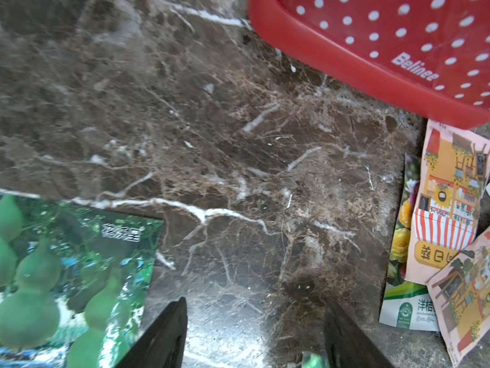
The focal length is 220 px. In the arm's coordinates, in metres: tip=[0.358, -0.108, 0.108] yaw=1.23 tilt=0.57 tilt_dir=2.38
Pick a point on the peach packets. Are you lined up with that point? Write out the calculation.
Peach packets: at (449, 213)
Where the gripper would land: (225, 259)
Error right in the picture ~ 0.250 m
Error up in the picture ~ 0.034 m
Picture right, in the arm's axes = (cos(yaw), sin(yaw)) = (cos(1.23), sin(1.23)) = (0.334, 0.942)
Picture up, in the arm's axes = (-sin(yaw), cos(yaw)) = (-0.942, 0.334)
Move = error right * picture right + error up * picture up = 0.250 * (0.334, 0.942) + 0.034 * (-0.942, 0.334) = (0.051, 0.247) m
Target = tip + move = (0.358, -0.108) + (0.051, 0.247) = (0.409, 0.139) m
Length of the move = sqrt(0.051**2 + 0.247**2) = 0.252 m
Lined up (within 0.02 m)? 0.252 >= 0.02, so no
